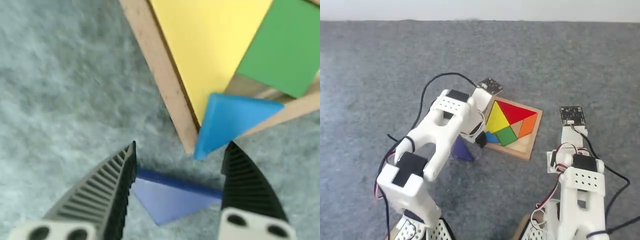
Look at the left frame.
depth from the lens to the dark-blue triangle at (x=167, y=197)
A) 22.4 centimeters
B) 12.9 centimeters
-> B) 12.9 centimeters
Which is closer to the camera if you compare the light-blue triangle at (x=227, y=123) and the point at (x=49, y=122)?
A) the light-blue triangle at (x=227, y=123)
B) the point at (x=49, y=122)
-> A) the light-blue triangle at (x=227, y=123)
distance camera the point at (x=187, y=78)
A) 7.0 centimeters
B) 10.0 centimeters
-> B) 10.0 centimeters
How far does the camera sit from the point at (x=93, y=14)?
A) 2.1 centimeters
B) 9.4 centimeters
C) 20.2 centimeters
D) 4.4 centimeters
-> B) 9.4 centimeters
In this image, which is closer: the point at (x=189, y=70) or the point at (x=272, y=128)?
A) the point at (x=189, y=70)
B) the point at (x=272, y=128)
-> A) the point at (x=189, y=70)
